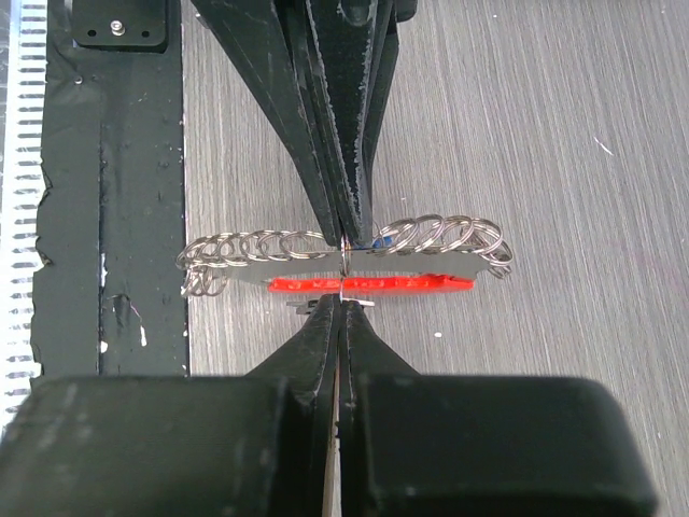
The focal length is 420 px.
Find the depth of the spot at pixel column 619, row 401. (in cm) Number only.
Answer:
34.6
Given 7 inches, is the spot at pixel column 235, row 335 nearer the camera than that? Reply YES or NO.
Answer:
NO
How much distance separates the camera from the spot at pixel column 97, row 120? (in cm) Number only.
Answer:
32.2
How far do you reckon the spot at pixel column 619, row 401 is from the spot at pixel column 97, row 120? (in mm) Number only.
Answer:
476
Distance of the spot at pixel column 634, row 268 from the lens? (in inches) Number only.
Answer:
14.6
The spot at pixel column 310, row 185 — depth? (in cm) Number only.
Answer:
13.1
